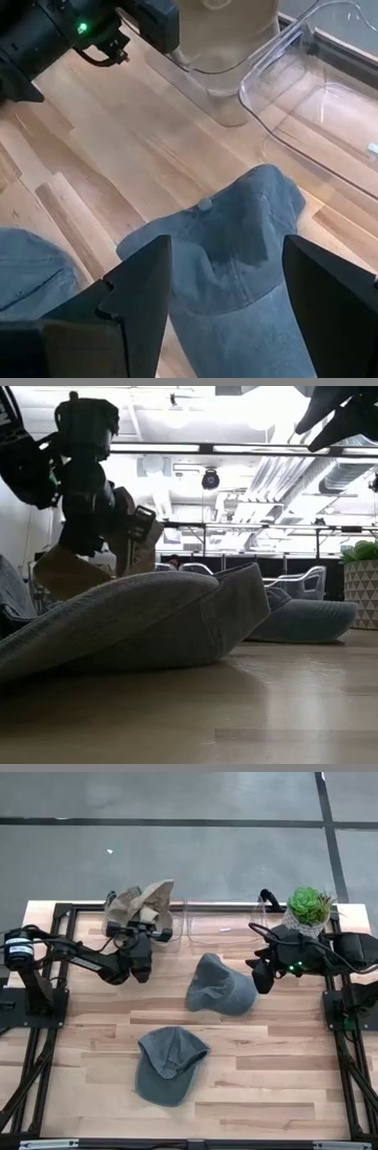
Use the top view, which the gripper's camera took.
How far in front of the end effector tip, along its axis, is the mid-table cap at [238, 231]? Around 21.8cm.
How far do I need to slide sideways to line up with the mid-table cap at [238, 231]? 2.6cm to the right.
